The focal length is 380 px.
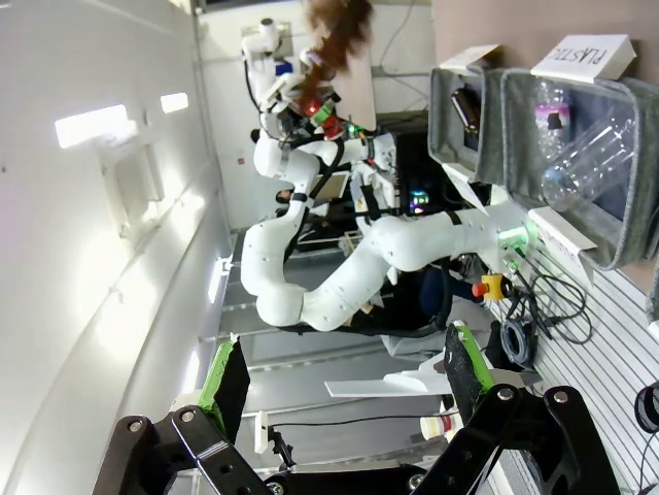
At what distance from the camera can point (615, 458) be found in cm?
44.8
